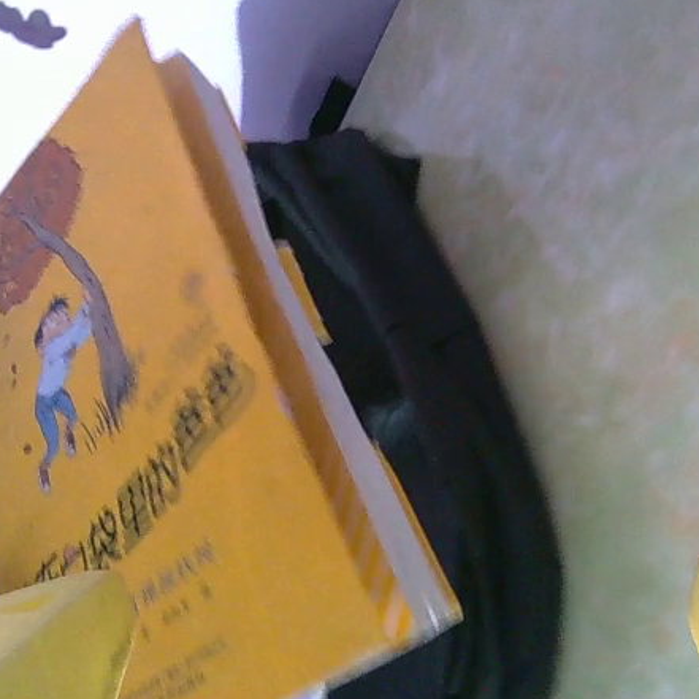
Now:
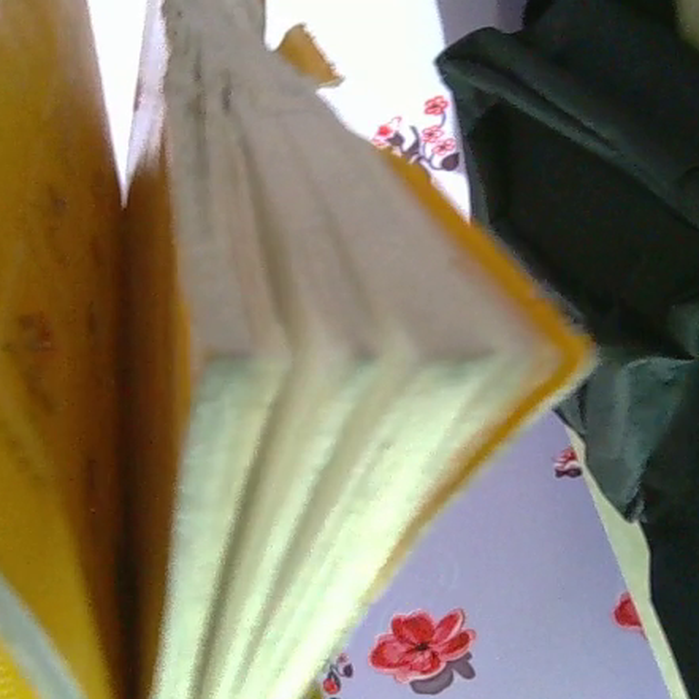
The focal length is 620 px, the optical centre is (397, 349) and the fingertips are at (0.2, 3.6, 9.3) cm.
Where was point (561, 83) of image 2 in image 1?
[321, 206]
